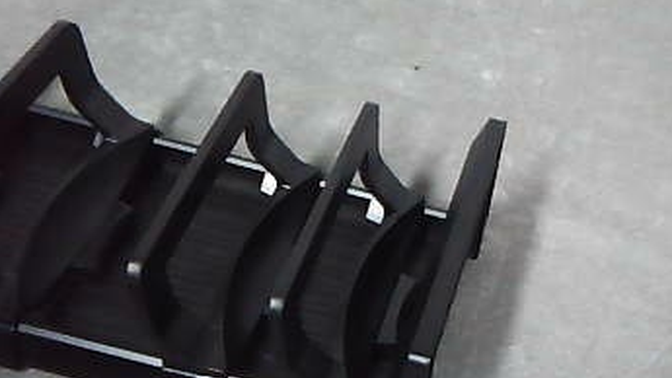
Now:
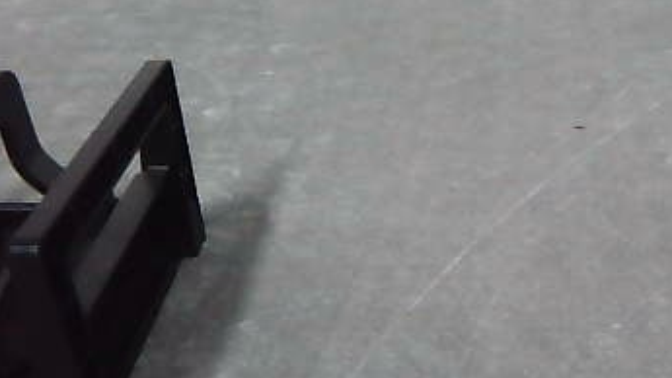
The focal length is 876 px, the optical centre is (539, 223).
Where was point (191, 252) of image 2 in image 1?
[474, 256]
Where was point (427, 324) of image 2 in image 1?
out of view
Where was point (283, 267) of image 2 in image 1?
[546, 291]
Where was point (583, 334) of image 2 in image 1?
out of view
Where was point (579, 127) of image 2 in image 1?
out of view
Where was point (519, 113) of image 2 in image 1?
out of view
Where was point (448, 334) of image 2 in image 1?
out of view
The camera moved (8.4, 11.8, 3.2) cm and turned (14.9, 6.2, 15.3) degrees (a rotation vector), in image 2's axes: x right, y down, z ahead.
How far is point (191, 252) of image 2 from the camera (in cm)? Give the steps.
In image 1: (474, 256)
Lens distortion: small
Without the rotation = (474, 256) rotated by (-14.9, -6.2, -15.3) degrees = (416, 522)
Parallax in y = 522 − 252 = 270 px
Pixels from centre = 522 − 223 = 299 px
Depth = (focal length × move down − pixels from centre × move ahead) / parallax = (876 × 11.8 − 299 × 3.2) / 270 = (10336.8 − 956.8) / 270 = 9380 / 270 = 34.7 cm
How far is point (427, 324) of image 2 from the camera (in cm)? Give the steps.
In image 1: out of view, so can't triangulate
Depth ≈ 32.3 cm
